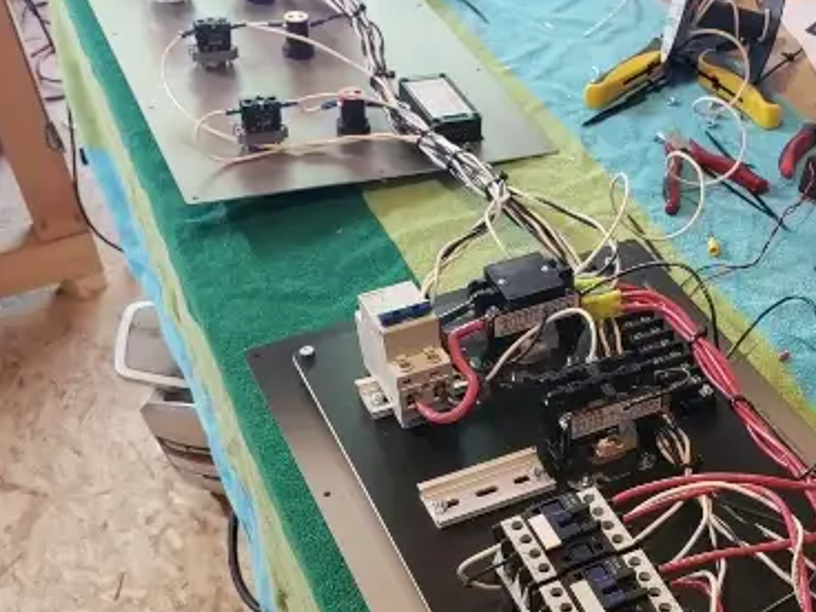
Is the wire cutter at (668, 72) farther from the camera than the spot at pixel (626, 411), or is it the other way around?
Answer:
the wire cutter at (668, 72)
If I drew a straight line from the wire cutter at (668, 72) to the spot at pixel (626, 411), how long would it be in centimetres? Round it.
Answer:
47 cm
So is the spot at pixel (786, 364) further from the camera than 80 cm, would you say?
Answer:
yes
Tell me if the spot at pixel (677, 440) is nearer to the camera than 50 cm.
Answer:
no
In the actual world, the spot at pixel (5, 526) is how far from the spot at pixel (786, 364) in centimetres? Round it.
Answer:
97 cm
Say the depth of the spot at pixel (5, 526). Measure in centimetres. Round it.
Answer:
168 cm
